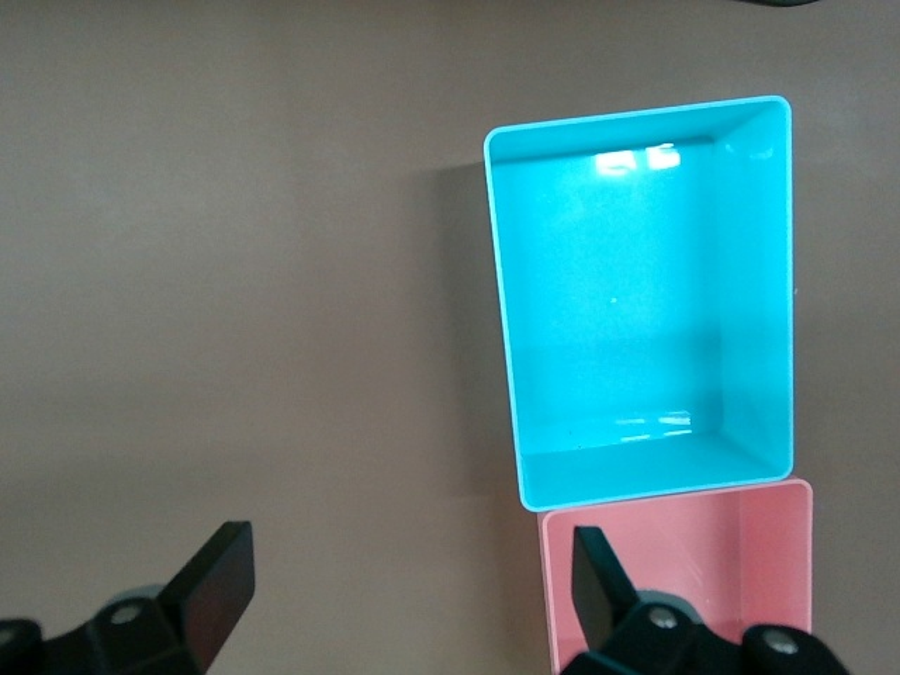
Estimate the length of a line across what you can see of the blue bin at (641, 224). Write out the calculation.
Real size ≈ 25.1 cm
Opposite edges: (503, 319), (792, 289)
Size in the image = √((792 − 503)² + (319 − 289)²) = 291 px
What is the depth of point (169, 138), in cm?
50.5
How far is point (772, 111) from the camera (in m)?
0.43
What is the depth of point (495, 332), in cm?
54.5
